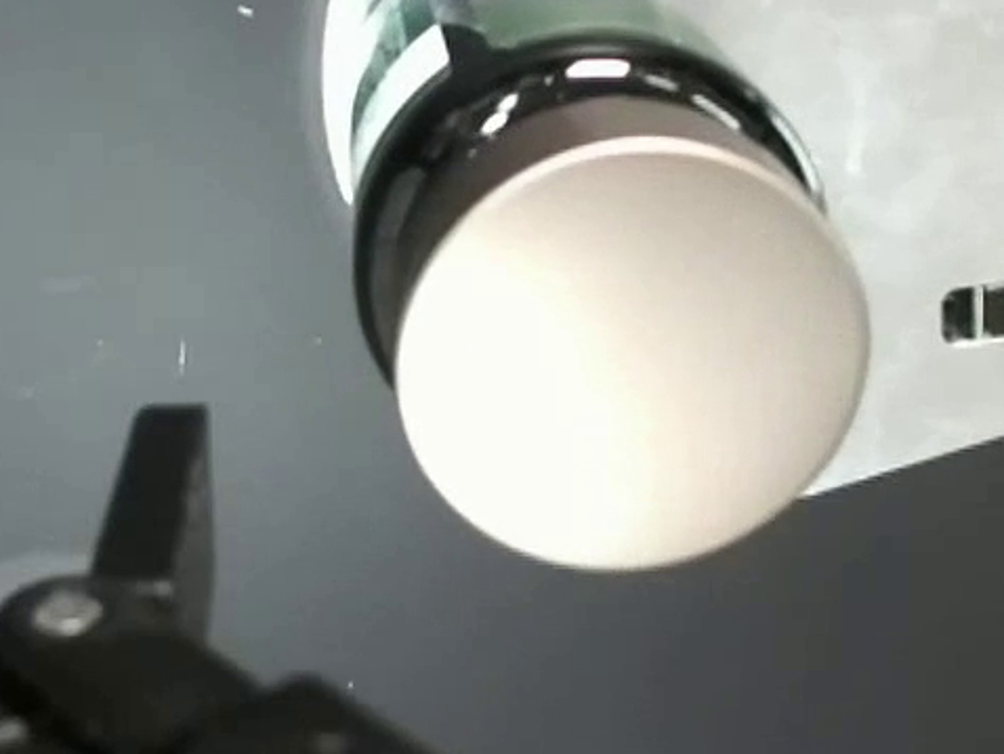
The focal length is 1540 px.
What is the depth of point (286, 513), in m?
0.344
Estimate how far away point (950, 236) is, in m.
0.297
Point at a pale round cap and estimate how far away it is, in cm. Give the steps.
Position in the image: (633, 349)
Edges: (563, 563), (707, 117)
Apparent size = √((707 − 563)² + (563 − 117)²) = 469 px
Real size ≈ 5.5 cm
Distance from the camera = focal length × real size ÷ apparent size = 1540 × 5.5 ÷ 469 = 18.1 cm
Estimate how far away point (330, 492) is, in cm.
34.2
